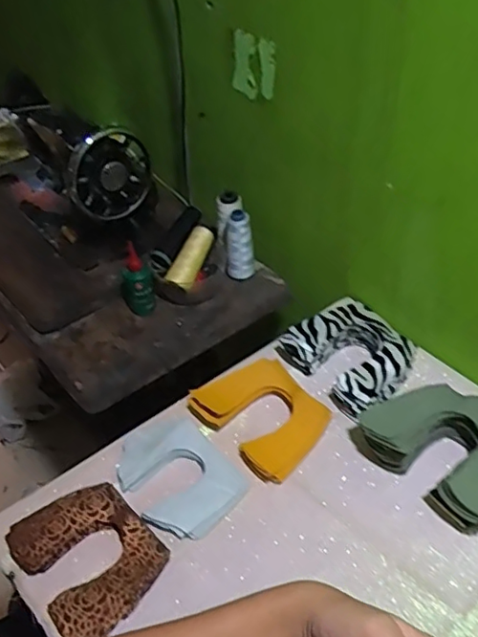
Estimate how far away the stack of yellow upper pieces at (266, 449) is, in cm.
74.9
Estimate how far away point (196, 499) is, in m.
0.689
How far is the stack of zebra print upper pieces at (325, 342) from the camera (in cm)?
79.4
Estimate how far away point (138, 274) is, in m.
0.865
